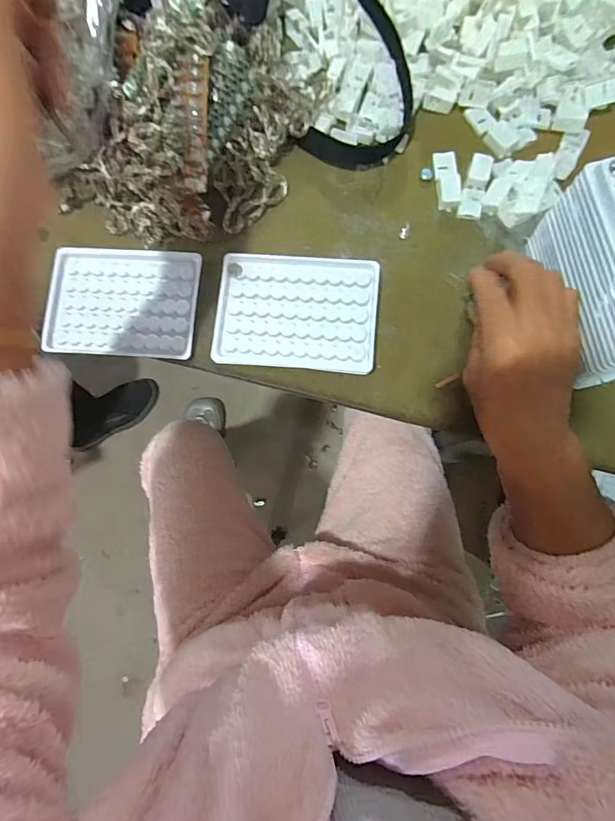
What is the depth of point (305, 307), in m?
0.338
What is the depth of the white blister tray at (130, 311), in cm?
36.0
